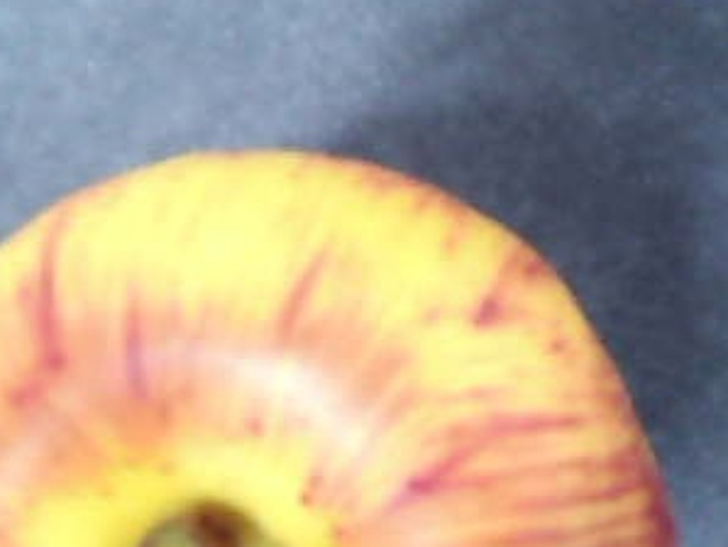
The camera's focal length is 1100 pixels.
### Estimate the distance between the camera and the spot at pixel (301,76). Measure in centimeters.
Its depth is about 13.9 cm.

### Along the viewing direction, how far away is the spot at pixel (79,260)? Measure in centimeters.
About 8.7 cm.

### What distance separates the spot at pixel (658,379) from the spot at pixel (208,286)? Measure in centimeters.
About 7.5 cm, straight-line.

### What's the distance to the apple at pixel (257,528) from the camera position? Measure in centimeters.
8.3 cm from the camera.

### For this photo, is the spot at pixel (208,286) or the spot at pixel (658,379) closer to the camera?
The spot at pixel (208,286) sits closer.

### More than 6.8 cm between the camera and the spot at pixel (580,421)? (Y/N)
Y.

